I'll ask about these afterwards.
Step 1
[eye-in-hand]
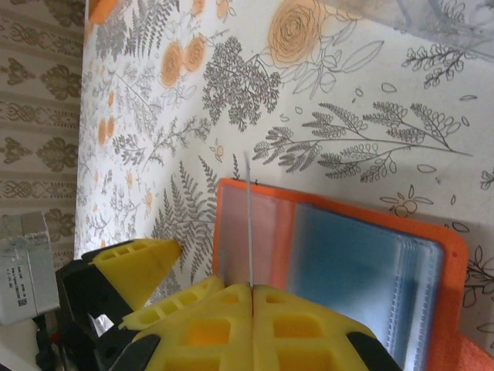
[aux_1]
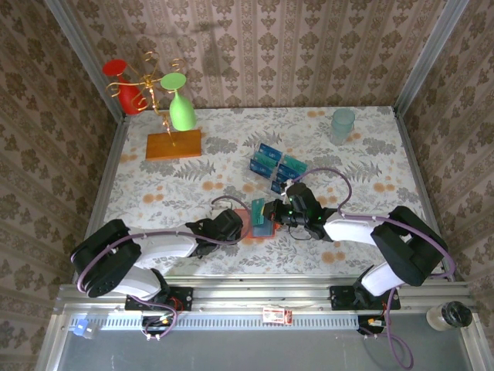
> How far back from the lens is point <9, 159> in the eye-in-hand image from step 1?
54.3 centimeters
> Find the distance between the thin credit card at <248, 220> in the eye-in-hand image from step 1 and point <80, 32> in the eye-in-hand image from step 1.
63.7 centimeters
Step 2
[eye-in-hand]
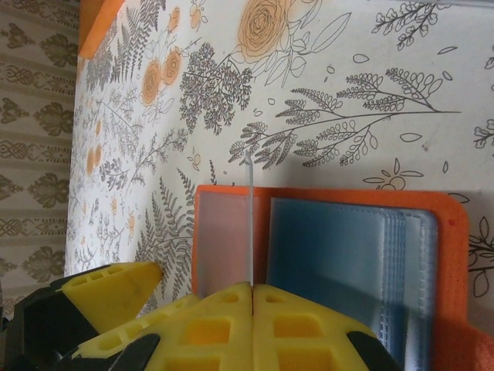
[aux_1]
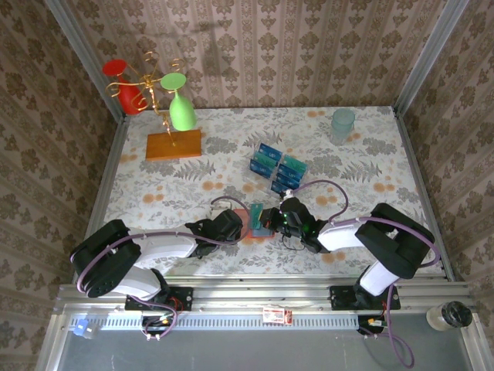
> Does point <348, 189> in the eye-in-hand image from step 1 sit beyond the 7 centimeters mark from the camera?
yes
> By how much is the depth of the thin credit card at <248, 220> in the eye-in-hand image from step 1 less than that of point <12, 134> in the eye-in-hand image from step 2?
37.7 centimeters
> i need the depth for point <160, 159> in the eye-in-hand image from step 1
28.6 centimeters
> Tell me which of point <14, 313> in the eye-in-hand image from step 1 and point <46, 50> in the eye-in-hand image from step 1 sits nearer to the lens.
point <14, 313> in the eye-in-hand image from step 1
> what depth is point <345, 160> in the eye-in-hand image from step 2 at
11.5 centimeters
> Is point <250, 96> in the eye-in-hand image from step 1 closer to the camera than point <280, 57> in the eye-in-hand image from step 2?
no
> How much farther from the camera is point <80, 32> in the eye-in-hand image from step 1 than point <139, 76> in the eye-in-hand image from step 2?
30.7 centimeters
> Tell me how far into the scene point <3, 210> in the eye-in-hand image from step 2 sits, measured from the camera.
53.5 centimeters
